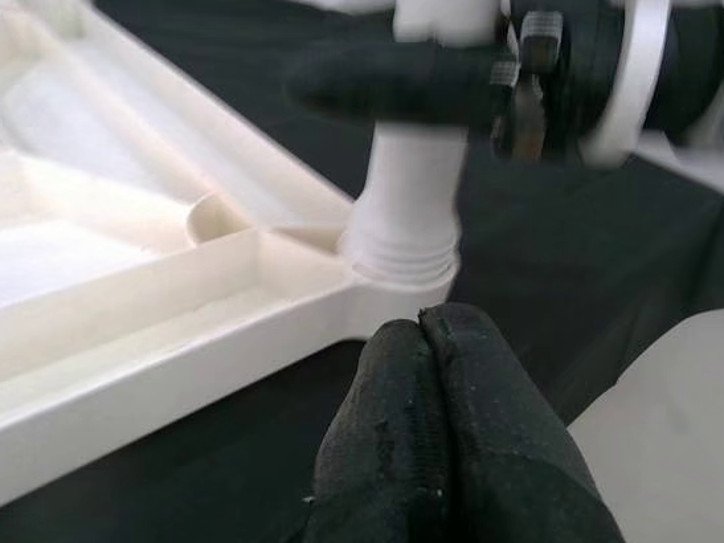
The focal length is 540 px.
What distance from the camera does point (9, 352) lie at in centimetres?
20.0

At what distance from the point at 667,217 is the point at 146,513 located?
0.41m

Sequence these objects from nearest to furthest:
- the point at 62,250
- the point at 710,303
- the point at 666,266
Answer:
the point at 62,250 < the point at 666,266 < the point at 710,303

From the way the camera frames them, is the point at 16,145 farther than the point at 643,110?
Yes

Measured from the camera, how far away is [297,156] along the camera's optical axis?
0.37m

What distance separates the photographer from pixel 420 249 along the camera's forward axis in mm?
243

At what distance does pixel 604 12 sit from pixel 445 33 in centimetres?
5.1

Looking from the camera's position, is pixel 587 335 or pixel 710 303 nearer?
pixel 587 335

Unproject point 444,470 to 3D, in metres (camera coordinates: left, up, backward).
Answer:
(-0.009, -0.023, -0.062)

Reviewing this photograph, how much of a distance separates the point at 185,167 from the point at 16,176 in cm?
8.4

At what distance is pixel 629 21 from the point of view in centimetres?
16.4

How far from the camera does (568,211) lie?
0.39 meters

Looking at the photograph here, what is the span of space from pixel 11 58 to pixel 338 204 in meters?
0.32

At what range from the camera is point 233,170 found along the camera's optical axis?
332mm

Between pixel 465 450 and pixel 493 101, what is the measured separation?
0.467ft

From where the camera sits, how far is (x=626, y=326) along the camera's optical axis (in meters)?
0.31

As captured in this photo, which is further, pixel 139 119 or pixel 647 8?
pixel 139 119

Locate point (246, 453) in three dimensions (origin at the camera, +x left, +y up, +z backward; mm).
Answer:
(43, -67, -197)

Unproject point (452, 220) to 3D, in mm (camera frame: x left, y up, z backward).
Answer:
(-41, 23, -245)

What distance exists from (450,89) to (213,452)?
15.2 centimetres

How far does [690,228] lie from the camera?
1.314 feet

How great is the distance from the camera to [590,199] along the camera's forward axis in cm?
41.2

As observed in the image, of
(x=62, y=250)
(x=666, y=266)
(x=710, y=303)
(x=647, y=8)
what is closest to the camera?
(x=647, y=8)
